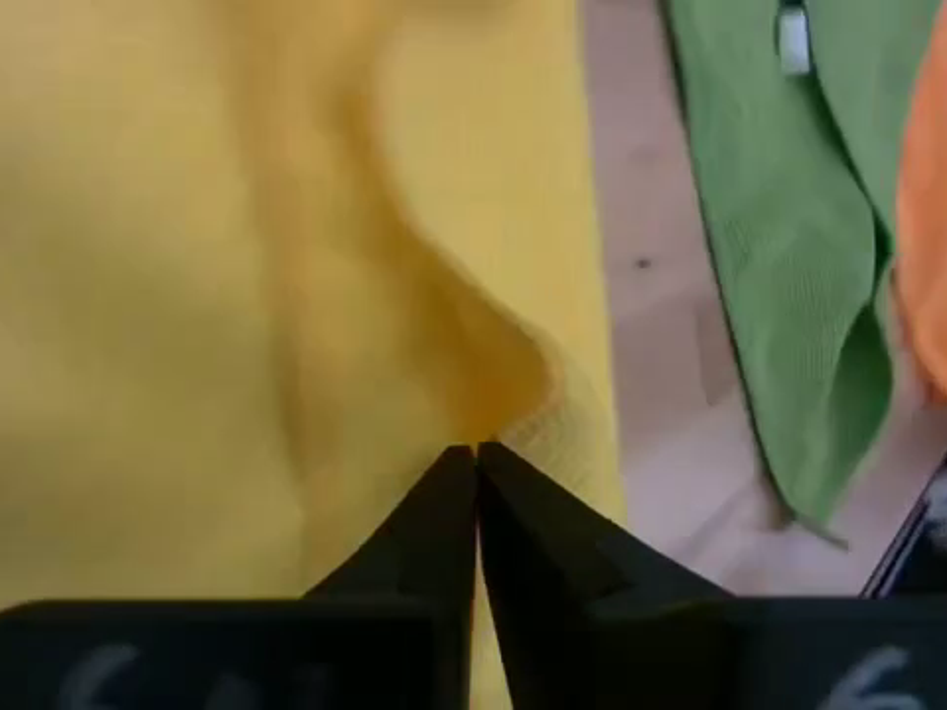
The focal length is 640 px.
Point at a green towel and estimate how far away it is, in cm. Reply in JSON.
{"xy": [798, 223], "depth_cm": 24.4}
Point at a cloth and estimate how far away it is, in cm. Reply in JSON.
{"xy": [944, 308], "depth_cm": 37.6}
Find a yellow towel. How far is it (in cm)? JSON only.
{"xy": [190, 247], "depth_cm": 10.2}
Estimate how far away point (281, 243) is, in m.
0.111
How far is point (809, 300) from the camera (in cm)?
24.5
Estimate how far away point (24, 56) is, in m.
0.087
